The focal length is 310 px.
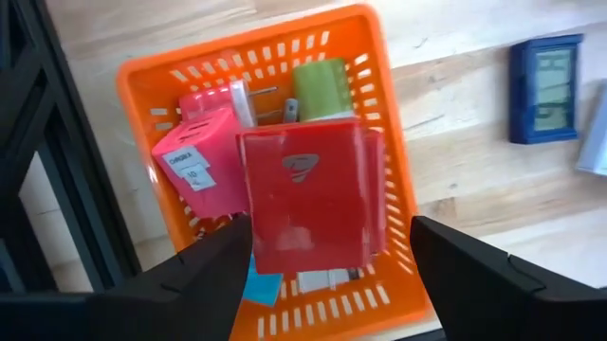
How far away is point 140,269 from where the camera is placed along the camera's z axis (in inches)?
7.63

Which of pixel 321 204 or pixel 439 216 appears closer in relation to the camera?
pixel 321 204

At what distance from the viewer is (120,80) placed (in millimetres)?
120

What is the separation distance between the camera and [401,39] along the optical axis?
7.01 inches

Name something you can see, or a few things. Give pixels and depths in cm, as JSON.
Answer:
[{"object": "orange ribbed tray", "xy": [392, 133], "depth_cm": 13.2}, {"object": "pink box", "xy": [194, 165], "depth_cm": 12.3}, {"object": "red box", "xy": [308, 193], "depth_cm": 10.9}]

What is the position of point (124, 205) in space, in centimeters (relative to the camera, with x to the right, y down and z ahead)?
(-11.2, 2.0, 18.7)

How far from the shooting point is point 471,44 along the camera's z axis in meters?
0.18

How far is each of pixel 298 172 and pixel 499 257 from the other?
0.06 meters

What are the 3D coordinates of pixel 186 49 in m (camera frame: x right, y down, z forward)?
(-0.047, -0.049, 0.120)

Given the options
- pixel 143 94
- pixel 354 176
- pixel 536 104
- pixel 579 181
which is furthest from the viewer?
pixel 579 181

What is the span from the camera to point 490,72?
186mm

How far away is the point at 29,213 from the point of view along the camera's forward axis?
184 mm

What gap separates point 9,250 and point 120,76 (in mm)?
134

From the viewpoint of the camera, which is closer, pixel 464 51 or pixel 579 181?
pixel 464 51

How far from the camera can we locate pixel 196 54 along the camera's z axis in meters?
0.12

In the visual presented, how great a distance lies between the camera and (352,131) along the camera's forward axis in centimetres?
10.4

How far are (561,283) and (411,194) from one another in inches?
3.03

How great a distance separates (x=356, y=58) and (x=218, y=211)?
0.10 m
